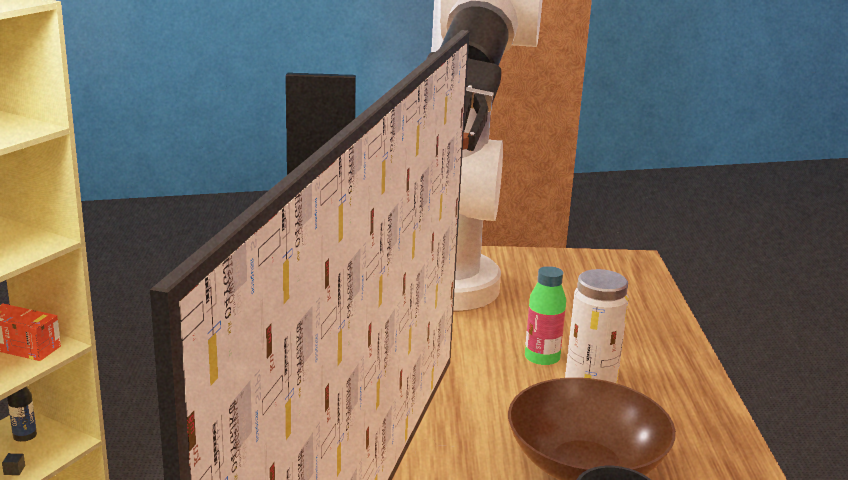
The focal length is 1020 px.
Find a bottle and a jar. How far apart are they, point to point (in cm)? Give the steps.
Bottle: at (546, 318), depth ~ 122.2 cm
Jar: at (597, 325), depth ~ 112.8 cm
Gap across the image ~ 4.5 cm
Depth gap = 122.2 - 112.8 = 9.4 cm
Straight-line distance = sqrt(gap across the image**2 + depth gap**2) = sqrt(4.5**2 + 9.4**2) = 10.4 cm
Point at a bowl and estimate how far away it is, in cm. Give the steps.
Location: (589, 427)
Opposite edges: (513, 432), (672, 421)
Size in the image = sqrt((672 - 513)**2 + (432 - 421)**2) = 159 px
Physical size ~ 16.4 cm
Depth = focal length * physical size / size in the image = 1020 * 16.4 / 159 = 105.2 cm
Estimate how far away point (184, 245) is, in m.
3.79
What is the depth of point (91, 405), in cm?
220.1
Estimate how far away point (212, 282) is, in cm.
45.2
